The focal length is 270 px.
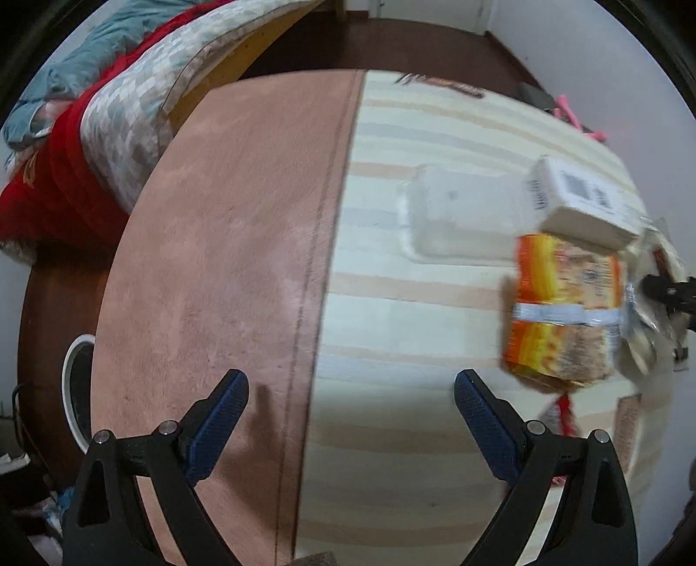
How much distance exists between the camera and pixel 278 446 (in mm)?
119

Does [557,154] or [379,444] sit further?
[557,154]

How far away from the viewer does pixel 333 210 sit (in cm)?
15.6

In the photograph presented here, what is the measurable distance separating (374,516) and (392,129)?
257 millimetres

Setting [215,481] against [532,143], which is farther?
[532,143]

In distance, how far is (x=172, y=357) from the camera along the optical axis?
13.4 cm

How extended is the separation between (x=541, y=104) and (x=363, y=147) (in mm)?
1193

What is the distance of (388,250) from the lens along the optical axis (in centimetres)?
14.7

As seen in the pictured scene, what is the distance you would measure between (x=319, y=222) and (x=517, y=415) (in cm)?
14.0

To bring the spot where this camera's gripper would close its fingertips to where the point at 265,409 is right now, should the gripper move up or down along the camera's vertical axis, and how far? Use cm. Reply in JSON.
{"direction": "down", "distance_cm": 2.5}

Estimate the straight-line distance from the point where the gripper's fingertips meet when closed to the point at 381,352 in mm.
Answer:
17

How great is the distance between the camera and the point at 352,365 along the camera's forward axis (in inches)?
5.14

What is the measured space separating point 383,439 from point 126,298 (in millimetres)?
197

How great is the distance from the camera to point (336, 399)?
12.6 cm

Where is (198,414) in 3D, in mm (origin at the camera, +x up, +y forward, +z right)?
(-40, 72, -51)

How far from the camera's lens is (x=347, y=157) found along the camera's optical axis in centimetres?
16.8

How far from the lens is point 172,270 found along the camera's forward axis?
150mm

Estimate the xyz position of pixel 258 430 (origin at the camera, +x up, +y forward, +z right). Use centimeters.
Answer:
(-7.2, 12.2, -4.9)

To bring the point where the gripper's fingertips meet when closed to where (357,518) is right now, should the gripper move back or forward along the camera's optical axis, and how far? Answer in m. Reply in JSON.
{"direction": "back", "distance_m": 0.024}

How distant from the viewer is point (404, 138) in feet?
0.568

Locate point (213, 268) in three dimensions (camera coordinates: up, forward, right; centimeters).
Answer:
(1.6, 14.9, -8.4)

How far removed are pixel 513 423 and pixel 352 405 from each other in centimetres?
7.9

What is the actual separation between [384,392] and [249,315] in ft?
0.273

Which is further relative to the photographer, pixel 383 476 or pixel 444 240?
pixel 444 240

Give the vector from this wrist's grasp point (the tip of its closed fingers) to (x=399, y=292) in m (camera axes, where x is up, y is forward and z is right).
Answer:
(0.036, 0.010, 0.026)
